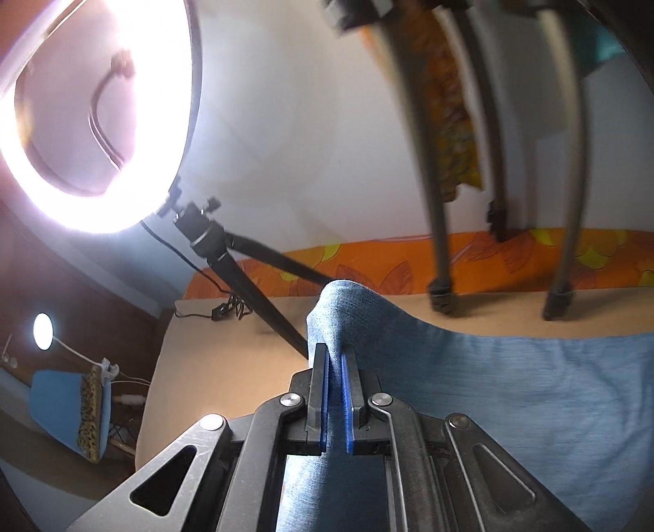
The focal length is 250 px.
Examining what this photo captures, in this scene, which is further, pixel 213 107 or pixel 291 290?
pixel 291 290

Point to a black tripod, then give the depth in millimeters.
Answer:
[245, 282], 224 millimeters

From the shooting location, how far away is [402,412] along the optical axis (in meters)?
0.068

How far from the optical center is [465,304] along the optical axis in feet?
0.750

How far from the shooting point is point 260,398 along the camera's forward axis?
299 mm

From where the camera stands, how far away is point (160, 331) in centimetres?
133.6

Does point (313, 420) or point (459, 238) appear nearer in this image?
point (313, 420)

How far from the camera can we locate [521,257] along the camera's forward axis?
0.709 ft

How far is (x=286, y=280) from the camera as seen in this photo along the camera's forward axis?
0.401 metres

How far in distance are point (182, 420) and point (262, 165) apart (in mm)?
450

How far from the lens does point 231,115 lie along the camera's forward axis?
0.227m

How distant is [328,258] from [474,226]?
0.211m

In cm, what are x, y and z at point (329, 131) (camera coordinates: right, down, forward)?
(0.2, -15.8, 23.4)

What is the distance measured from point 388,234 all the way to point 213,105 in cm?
28.5

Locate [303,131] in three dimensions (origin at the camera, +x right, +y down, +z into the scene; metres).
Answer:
(-0.025, -0.163, 0.239)

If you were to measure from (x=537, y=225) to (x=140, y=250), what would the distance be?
2.996 feet

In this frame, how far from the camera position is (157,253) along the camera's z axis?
603 millimetres

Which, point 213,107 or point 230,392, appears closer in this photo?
point 213,107
